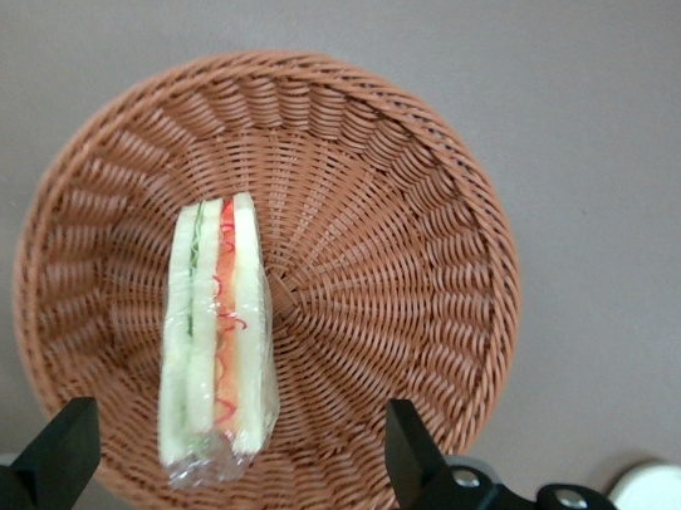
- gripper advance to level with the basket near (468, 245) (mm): 131
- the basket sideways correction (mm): right 123
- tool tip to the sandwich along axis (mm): 76
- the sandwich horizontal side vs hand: left
